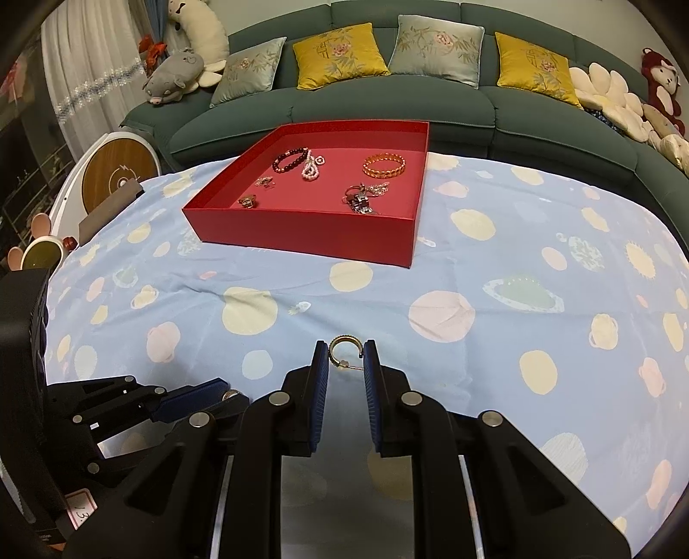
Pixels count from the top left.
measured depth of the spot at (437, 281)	20 cm
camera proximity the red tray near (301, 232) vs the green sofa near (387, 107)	the red tray
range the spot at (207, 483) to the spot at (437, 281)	19 cm
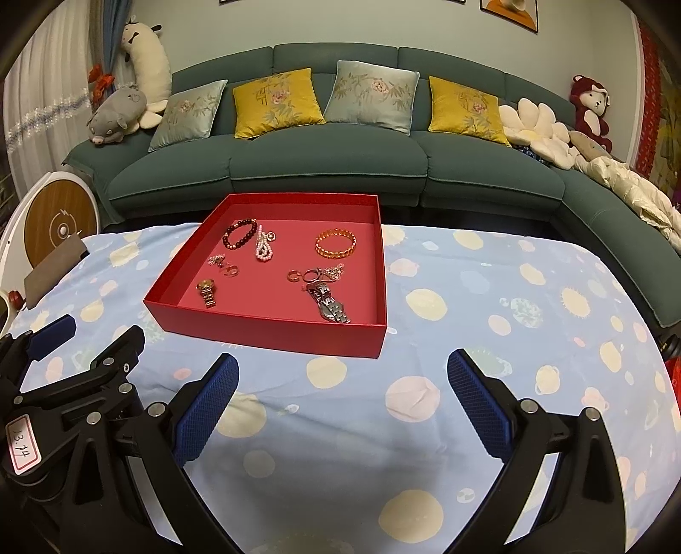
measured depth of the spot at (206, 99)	98 cm
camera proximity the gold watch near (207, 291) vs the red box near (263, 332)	the red box
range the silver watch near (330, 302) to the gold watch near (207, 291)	14 cm
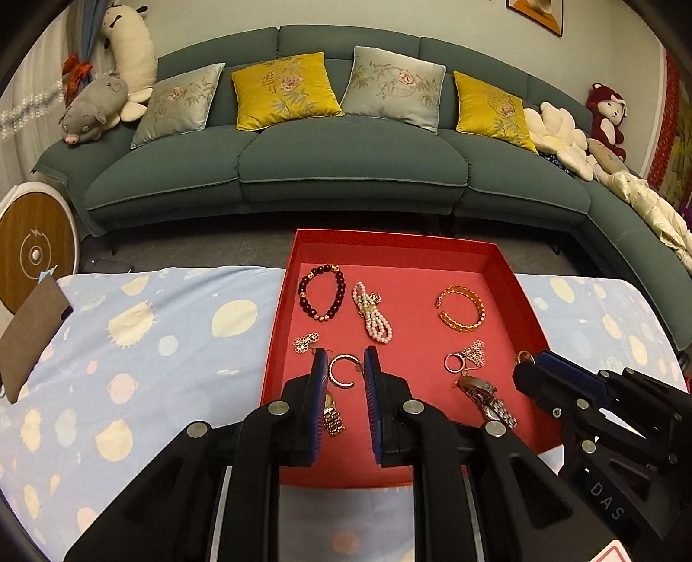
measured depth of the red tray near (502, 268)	27 cm
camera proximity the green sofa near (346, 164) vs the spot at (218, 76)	the green sofa near (346, 164)
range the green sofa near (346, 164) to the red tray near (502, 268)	55 cm
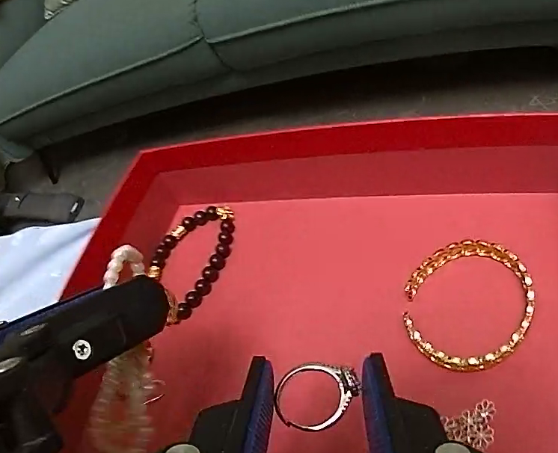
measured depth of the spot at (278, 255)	24 cm
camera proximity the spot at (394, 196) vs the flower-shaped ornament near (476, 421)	the flower-shaped ornament near (476, 421)
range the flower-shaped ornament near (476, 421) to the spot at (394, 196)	12 cm
